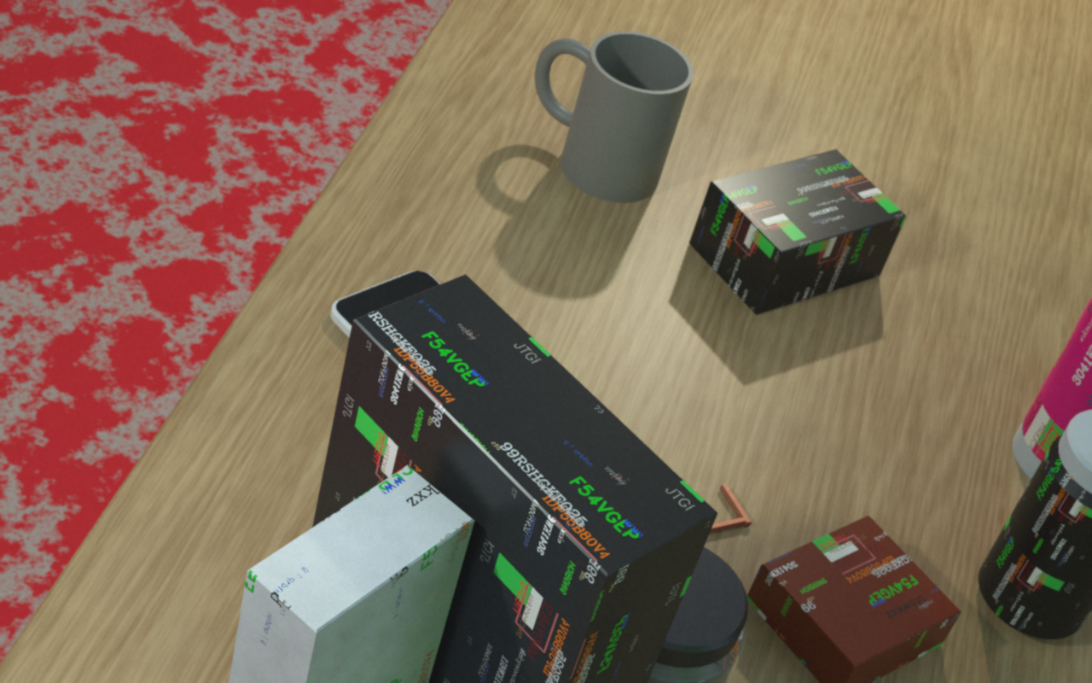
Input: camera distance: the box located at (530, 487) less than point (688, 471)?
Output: yes
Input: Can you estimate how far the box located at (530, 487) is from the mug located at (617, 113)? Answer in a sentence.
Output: From the mug located at (617, 113) to the box located at (530, 487) it is 48.1 centimetres.
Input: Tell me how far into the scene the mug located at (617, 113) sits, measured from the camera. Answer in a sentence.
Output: Looking through the camera, the mug located at (617, 113) is about 113.5 centimetres away.
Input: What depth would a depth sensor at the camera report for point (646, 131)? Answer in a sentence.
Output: Relative to the camera, point (646, 131) sits at a depth of 114.2 centimetres.
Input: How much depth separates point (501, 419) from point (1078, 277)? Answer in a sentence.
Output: Along the optical axis, point (1078, 277) lies beyond point (501, 419) by 50.7 centimetres.
